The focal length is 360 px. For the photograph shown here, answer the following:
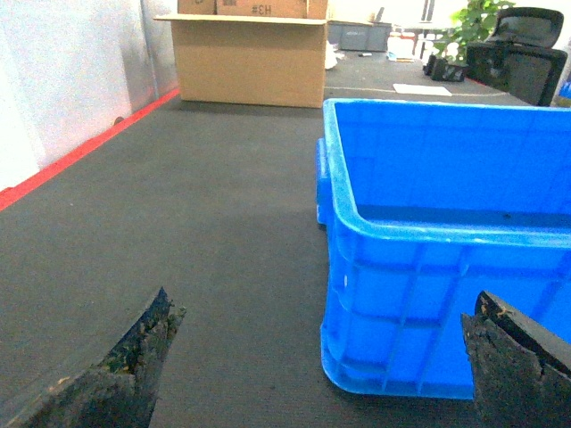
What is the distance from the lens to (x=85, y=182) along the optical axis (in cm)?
64.5

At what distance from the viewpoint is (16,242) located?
483 mm

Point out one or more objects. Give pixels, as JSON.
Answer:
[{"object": "brown cardboard carton", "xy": [250, 53]}]

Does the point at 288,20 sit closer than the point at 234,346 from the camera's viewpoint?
No

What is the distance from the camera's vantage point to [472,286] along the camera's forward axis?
9.08 inches

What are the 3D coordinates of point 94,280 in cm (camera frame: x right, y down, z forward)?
(-23.4, 6.8, 41.9)

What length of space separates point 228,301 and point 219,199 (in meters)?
0.25

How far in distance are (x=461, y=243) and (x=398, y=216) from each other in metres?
0.33

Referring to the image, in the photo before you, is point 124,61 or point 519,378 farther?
point 124,61

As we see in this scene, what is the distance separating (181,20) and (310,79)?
1.270 feet

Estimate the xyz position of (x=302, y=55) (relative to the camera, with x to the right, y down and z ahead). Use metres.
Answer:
(0.022, -0.484, 1.038)

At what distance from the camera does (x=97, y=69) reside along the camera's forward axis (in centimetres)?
86.5

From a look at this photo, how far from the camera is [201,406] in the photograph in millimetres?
291

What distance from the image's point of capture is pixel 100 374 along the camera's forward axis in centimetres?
7.1

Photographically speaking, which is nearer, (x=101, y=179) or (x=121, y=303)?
(x=121, y=303)

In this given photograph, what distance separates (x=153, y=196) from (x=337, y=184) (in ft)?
1.42

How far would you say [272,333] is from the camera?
35.5 cm

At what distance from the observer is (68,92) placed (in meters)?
0.77
